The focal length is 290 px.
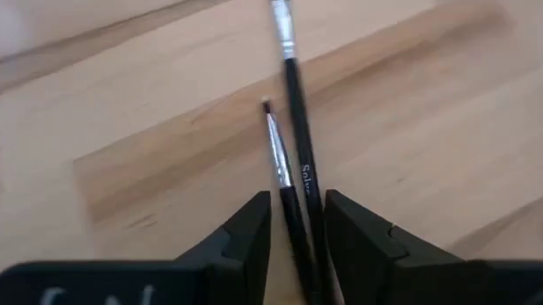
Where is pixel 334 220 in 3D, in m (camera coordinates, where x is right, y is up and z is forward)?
(0.020, -0.022, 0.091)

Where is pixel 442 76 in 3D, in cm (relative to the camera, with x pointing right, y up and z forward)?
(7.5, 3.3, 12.4)

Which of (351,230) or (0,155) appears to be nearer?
(351,230)

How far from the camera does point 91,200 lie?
4.50 inches

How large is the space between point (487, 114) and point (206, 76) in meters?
0.122

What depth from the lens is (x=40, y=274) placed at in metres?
0.034

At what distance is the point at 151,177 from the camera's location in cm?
11.6

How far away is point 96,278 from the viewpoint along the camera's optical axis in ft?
0.113

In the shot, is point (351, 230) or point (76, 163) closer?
point (351, 230)

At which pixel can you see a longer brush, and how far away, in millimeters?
(294, 93), 120 millimeters

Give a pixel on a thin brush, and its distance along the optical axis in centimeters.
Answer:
(278,158), 11.4 centimeters

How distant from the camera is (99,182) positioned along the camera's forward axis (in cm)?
11.6

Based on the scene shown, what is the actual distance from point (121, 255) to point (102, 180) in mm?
31

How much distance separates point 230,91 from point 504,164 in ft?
0.388

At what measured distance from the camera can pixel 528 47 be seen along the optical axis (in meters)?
0.126

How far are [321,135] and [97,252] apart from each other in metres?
0.101

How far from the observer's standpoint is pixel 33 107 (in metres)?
0.123

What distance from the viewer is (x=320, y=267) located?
0.344ft
